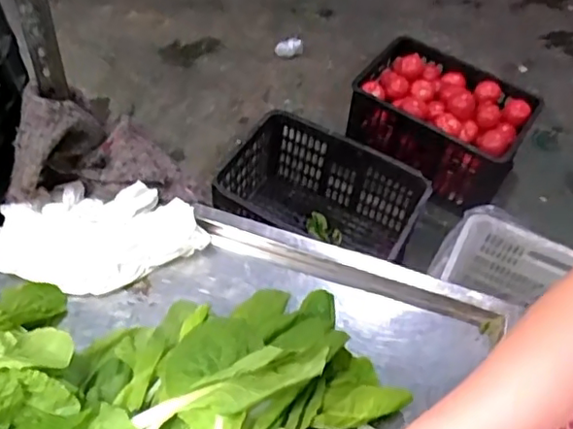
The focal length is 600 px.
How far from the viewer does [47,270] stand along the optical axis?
606 mm

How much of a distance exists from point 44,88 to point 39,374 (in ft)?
0.967

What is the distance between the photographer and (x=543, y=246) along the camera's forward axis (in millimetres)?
1352

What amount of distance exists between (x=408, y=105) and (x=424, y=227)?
1.204 ft

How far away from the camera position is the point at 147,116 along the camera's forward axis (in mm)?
1939

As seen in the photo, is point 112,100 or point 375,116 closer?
point 375,116

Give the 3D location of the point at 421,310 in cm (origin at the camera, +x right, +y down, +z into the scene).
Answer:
(14.3, 10.1, 63.4)

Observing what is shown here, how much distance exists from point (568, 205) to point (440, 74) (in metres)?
0.549

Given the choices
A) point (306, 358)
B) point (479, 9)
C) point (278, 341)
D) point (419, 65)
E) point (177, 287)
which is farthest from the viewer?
point (479, 9)

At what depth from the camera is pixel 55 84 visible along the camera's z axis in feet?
2.031

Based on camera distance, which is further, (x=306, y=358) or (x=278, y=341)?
(x=278, y=341)

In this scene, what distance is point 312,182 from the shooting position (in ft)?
5.683

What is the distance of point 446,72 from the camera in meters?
1.743

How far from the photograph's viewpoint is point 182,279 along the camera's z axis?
25.21 inches

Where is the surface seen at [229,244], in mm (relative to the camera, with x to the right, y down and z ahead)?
(-64, 33, 677)

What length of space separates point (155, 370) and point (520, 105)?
1.429 m

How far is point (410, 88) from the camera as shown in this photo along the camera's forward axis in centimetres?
171.7

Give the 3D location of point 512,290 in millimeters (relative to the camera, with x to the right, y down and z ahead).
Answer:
(540, 182, 1439)

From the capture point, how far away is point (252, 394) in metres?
0.475

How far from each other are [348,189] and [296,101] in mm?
389

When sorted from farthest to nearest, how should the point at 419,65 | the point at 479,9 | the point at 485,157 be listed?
the point at 479,9 > the point at 419,65 > the point at 485,157

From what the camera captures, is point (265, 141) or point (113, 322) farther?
point (265, 141)

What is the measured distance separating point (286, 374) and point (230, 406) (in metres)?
0.052
